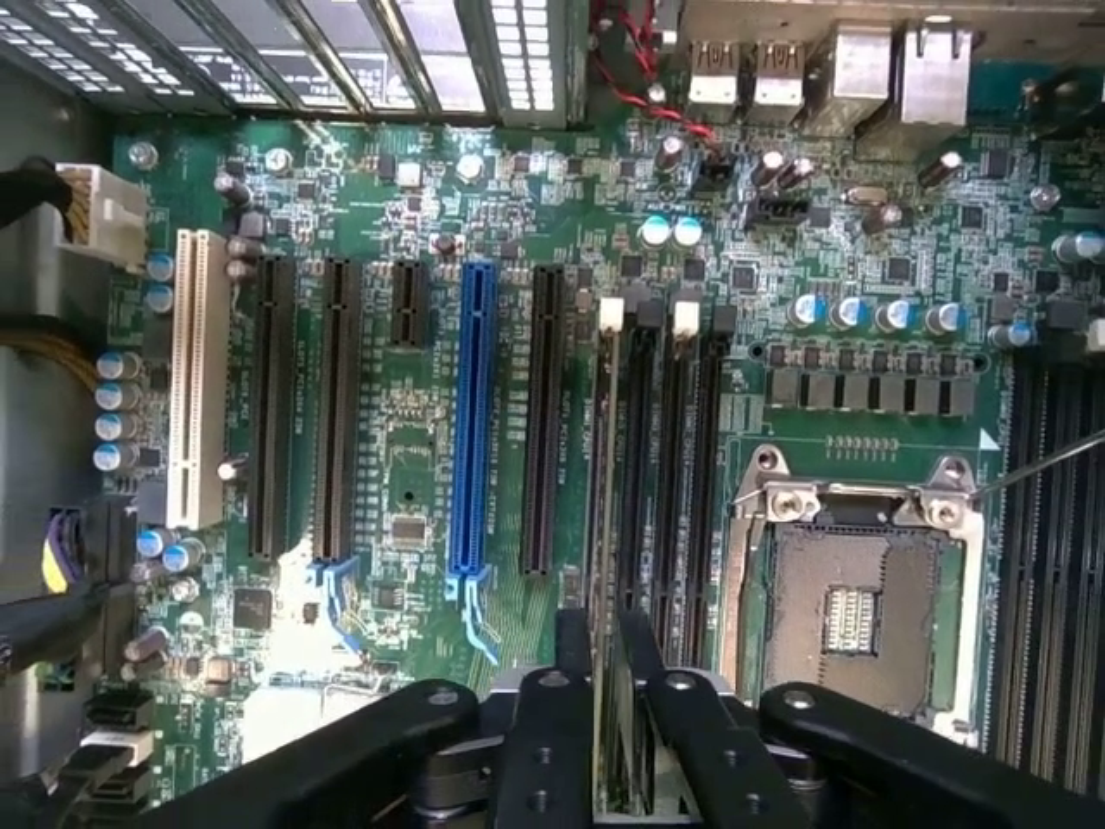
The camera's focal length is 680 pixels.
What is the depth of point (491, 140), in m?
0.203
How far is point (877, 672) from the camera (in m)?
0.203
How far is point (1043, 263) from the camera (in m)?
0.200
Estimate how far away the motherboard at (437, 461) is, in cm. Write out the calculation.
True size: about 27.0 cm
Opposite edges: (97, 461), (1003, 461)
Size in pixels = 1003 - 97 = 906 px
Distance from the camera = focal length * true size / size in pixels = 680 * 27.0 / 906 = 20.3 cm
